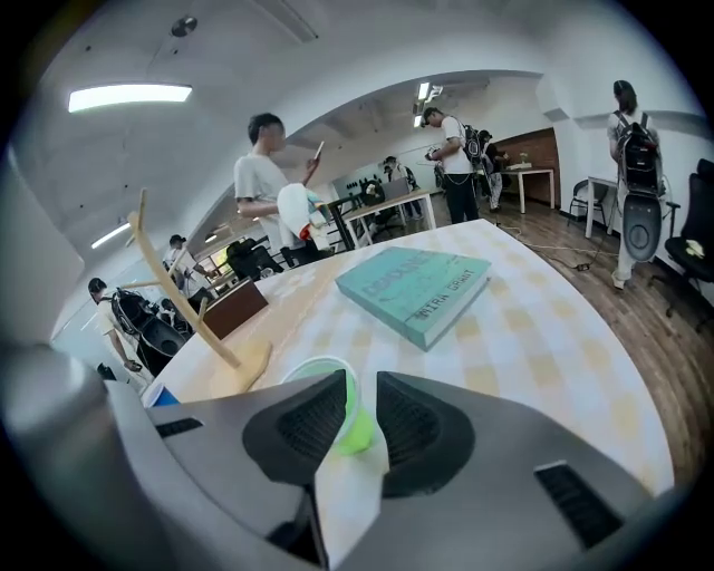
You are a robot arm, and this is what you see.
what is distance between the spot at pixel x=337, y=300 and the spot at pixel x=380, y=305
Measure in inches. Digits only.
=> 6.0
What distance separates the spot at pixel x=380, y=305 from the camera? Measure in inches. Digits only.
=> 9.4
please estimate depth for the spot at pixel x=344, y=301
Measure in inches. Digits only.
=> 14.0
The spot at pixel x=364, y=356 is how far from the spot at pixel x=443, y=292? Measure in inches. Digits only.
=> 5.3
From the spot at pixel x=233, y=361, how far is the spot at pixel x=344, y=301? Measure in inches. Digits only.
=> 10.1
In this photo, does the spot at pixel x=364, y=356 lie less than 3.9 in from the point the shot was taken from? Return a boolean.
=> False
